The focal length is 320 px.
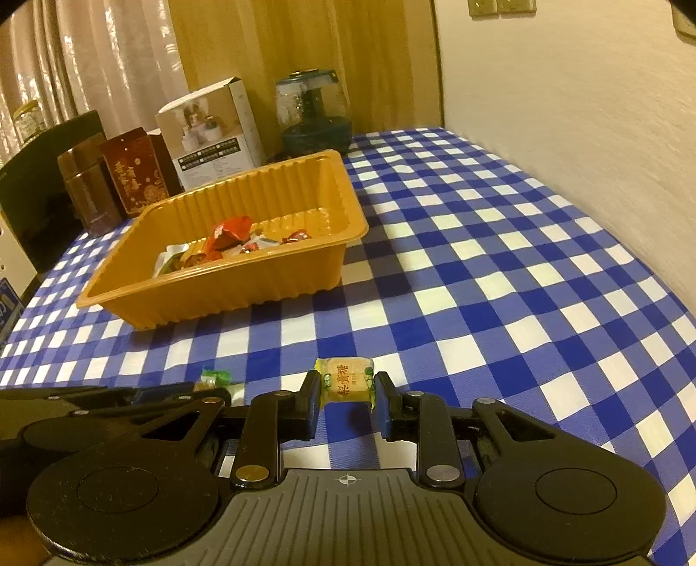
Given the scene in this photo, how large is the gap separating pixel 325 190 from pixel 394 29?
42.8cm

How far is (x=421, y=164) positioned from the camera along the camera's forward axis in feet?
1.52

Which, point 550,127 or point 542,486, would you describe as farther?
point 550,127

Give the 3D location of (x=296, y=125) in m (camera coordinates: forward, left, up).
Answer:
(0.476, 0.084, 0.289)

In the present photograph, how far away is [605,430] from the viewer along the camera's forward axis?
0.464ft

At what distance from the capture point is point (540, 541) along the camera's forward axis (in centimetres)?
3.4

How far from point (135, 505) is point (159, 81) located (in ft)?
5.39

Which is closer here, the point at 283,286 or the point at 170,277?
the point at 170,277

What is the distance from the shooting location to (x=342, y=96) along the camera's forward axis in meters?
0.47

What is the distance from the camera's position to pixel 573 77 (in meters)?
0.24

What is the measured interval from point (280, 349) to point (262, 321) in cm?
3.7

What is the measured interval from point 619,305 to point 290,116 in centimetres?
51.6

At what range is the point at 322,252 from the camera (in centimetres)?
23.4

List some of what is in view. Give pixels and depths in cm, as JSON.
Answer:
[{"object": "green candy", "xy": [213, 378], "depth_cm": 20.6}, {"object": "blue-and-white checked tablecloth", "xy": [500, 270], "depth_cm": 26.5}, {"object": "pale yellow candy", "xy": [346, 379], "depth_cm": 14.0}, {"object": "tray", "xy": [205, 296], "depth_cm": 25.6}]

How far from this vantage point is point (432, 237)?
0.32 meters

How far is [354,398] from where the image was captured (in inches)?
5.41

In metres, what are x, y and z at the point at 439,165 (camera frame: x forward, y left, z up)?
(0.456, -0.142, 0.208)
